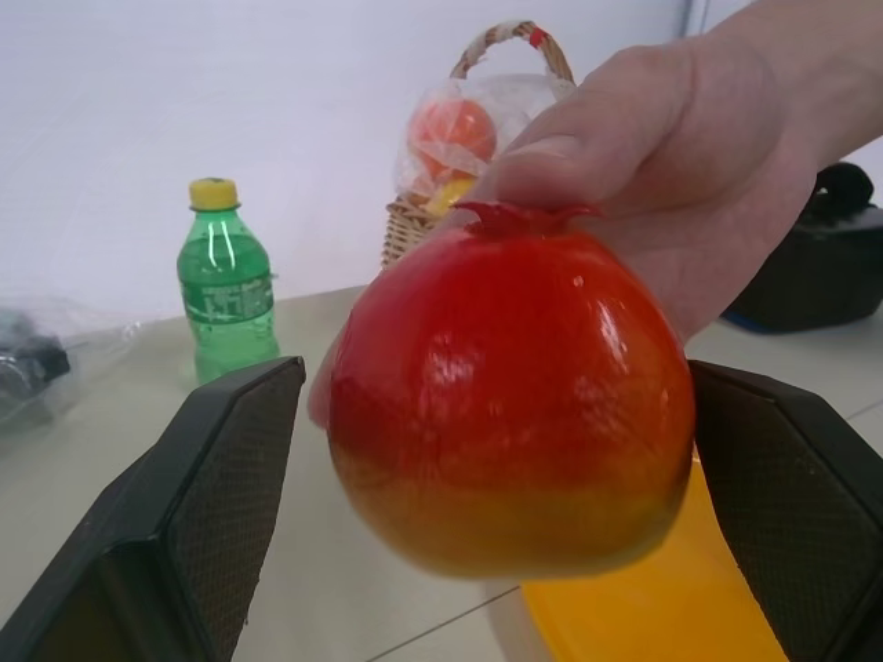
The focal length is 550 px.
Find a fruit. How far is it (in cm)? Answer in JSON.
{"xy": [511, 400], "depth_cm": 7.8}
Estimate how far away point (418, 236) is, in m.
0.46
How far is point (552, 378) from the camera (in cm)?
7.8
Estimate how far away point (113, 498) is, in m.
0.06
